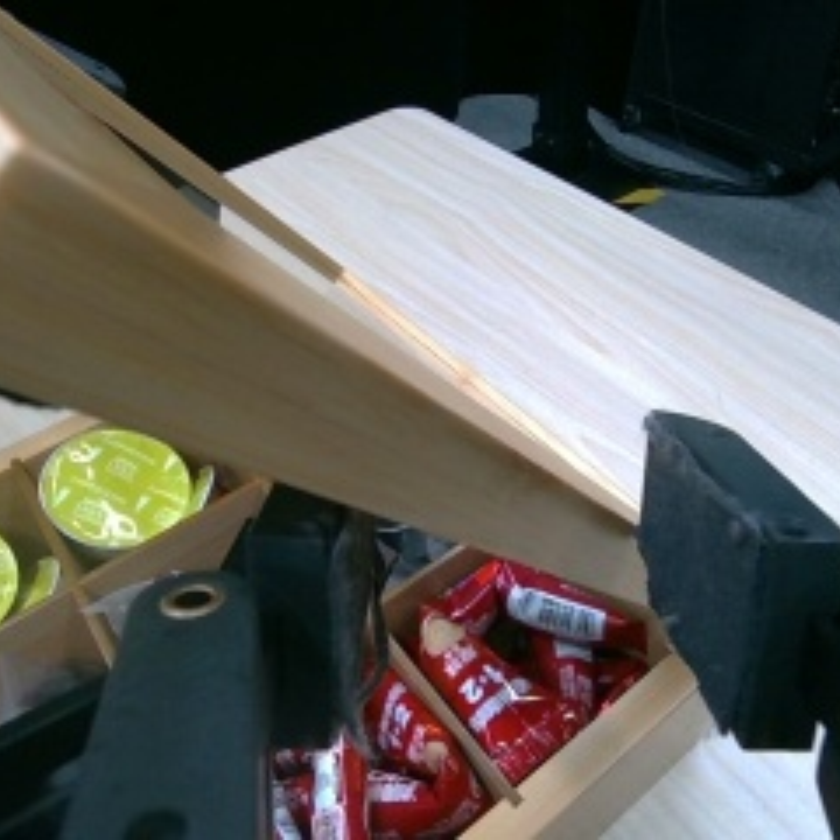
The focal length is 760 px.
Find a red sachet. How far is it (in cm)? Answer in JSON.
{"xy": [519, 719], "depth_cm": 20.9}
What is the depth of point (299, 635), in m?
0.074
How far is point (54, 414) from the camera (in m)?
0.414
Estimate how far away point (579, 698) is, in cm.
22.9
